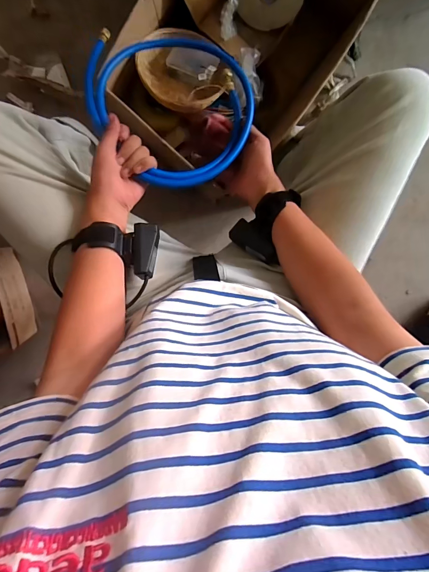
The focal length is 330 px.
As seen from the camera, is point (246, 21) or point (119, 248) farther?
point (246, 21)

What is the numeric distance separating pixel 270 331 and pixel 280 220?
0.204 meters

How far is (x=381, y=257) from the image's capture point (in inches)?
39.42

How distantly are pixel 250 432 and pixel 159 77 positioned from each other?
32.21 inches

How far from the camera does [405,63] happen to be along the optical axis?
851mm

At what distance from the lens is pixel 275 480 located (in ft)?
0.598

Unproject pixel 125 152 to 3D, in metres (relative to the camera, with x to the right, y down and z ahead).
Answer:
(-0.117, -0.179, 0.425)

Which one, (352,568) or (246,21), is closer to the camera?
(352,568)

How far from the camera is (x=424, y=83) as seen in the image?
430mm

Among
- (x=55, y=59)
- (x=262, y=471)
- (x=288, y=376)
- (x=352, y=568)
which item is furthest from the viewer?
(x=55, y=59)

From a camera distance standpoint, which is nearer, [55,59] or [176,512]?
[176,512]

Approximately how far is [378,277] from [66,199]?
0.914 meters

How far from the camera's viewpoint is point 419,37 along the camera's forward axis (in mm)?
878

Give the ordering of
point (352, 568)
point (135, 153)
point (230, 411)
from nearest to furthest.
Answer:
point (352, 568), point (230, 411), point (135, 153)

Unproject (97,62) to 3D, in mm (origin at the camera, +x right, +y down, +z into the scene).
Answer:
(-176, -341, 476)

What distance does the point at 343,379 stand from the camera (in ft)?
0.759

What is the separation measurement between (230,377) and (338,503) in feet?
0.312

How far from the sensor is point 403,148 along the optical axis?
44.6 cm

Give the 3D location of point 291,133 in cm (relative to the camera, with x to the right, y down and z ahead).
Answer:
(17.4, -35.1, 73.0)

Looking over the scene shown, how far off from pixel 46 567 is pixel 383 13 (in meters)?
1.210

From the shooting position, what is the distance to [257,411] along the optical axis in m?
0.214

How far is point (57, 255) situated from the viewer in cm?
40.9

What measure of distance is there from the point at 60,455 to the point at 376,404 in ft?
0.635
